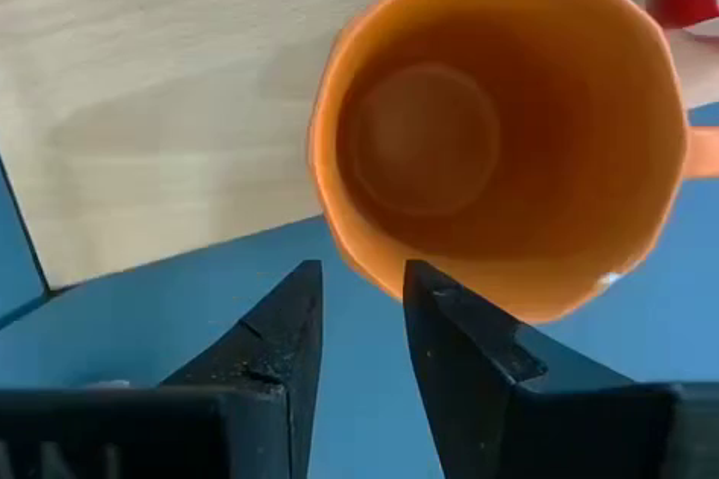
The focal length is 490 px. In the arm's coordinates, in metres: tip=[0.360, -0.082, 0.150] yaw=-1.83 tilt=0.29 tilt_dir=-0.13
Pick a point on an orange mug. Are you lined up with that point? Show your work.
Orange mug: pixel (497, 130)
Spot straight below the gripper: (358, 222)
Offset right in the picture ≈ 0.056 m
Offset up in the picture ≈ 0.044 m
Picture right, in the arm's axes = (cos(yaw), sin(yaw)) = (cos(-1.83), sin(-1.83)) = (-0.256, -0.967)
Picture up, in the arm's axes = (-sin(yaw), cos(yaw)) = (0.967, -0.256)
Move = offset right × picture right + offset up × picture up = 0.056 × (-0.256, -0.967) + 0.044 × (0.967, -0.256) = (0.028, -0.065) m
Goal = tip + move = (0.360, -0.082) + (0.028, -0.065) = (0.388, -0.147) m
Distance to move = √(0.028² + (-0.065)²) = 0.071 m
Lined up (within 0.02 m)? 0.071 ≥ 0.02, so no
